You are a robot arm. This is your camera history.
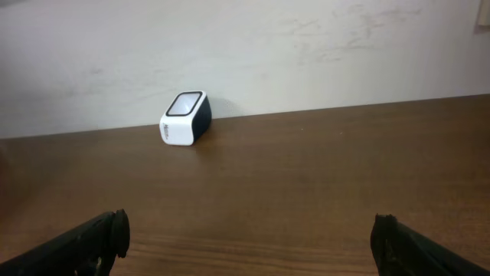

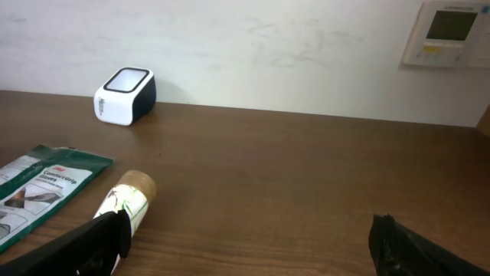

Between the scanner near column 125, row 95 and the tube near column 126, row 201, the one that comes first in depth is the tube.
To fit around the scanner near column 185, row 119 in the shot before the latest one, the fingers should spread 12 cm.
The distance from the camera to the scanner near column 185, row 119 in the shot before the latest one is 54 cm.
